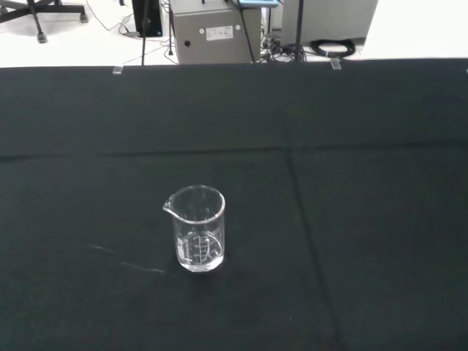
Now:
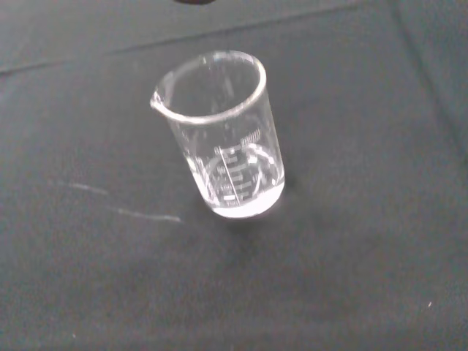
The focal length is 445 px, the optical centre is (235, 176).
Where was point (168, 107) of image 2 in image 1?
[173, 210]
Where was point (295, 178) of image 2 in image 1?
[230, 251]
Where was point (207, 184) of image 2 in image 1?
[184, 252]
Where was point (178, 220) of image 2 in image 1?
[162, 272]
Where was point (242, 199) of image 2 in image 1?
[202, 262]
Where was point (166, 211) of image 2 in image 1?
[154, 266]
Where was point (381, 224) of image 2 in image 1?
[272, 279]
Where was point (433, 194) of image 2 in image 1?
[297, 265]
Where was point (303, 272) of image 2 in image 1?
[233, 302]
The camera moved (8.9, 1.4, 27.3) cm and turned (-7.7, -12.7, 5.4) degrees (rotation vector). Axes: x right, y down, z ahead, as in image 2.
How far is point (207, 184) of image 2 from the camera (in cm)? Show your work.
Match in image 1: (184, 252)
Lens distortion: small
Without the rotation = (184, 252) rotated by (7.7, 12.7, -5.4) degrees = (288, 191)
Shift in x = 288 - 207 = 81 px
Pixels from centre = 288 - 235 = 53 px
Depth = (focal length * move right - pixels from centre * move ahead) / shift = (445 * 8.9 - 53 * 27.3) / 81 = (3960.5 - 1446.9) / 81 = 2513.6 / 81 = 31.0 cm
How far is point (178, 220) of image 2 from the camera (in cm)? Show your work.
Match in image 1: (162, 272)
Lens distortion: small
Without the rotation = (162, 272) rotated by (7.7, 12.7, -5.4) degrees = (268, 212)
Shift in x = 268 - 178 = 90 px
Pixels from centre = 268 - 235 = 33 px
Depth = (focal length * move right - pixels from centre * move ahead) / shift = (445 * 8.9 - 33 * 27.3) / 90 = (3960.5 - 900.9) / 90 = 3059.6 / 90 = 34.0 cm
